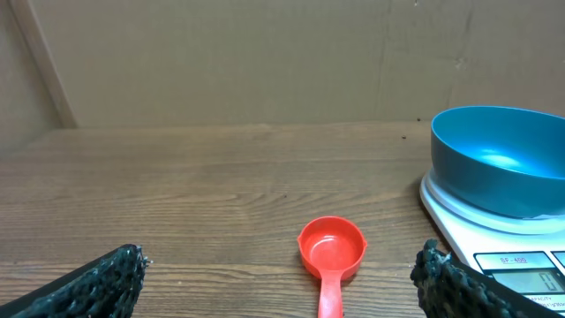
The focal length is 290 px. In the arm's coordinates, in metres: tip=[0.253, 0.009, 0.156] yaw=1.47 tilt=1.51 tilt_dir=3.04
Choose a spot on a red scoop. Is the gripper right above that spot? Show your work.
Red scoop: at (331, 252)
Where the gripper would land: below the image
Gap right in the image ≈ 0.047 m
Gap up in the image ≈ 0.144 m
Image right, in the arm's axes = (cos(yaw), sin(yaw)) = (cos(1.47), sin(1.47)) = (0.101, 0.995)
Image up, in the arm's axes = (-sin(yaw), cos(yaw)) = (-0.995, 0.101)
Move = gap right * image right + gap up * image up = 0.047 * (0.101, 0.995) + 0.144 * (-0.995, 0.101) = (-0.139, 0.061) m
Target = tip + move = (0.253, 0.009) + (-0.139, 0.061) = (0.114, 0.070) m
Length of the move = sqrt((-0.139)^2 + 0.061^2) = 0.152 m
Lined up (within 0.02 m)? 0.152 >= 0.02, so no
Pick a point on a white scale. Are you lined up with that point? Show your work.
White scale: at (494, 238)
Where the gripper would land: below the image
Gap right in the image ≈ 0.207 m
Gap up in the image ≈ 0.141 m
Image right, in the arm's axes = (cos(yaw), sin(yaw)) = (cos(1.47), sin(1.47)) = (0.101, 0.995)
Image up, in the arm's axes = (-sin(yaw), cos(yaw)) = (-0.995, 0.101)
Move = gap right * image right + gap up * image up = 0.207 * (0.101, 0.995) + 0.141 * (-0.995, 0.101) = (-0.119, 0.220) m
Target = tip + move = (0.253, 0.009) + (-0.119, 0.220) = (0.134, 0.229) m
Length of the move = sqrt((-0.119)^2 + 0.220^2) = 0.250 m
Lined up (within 0.02 m)? 0.250 >= 0.02, so no
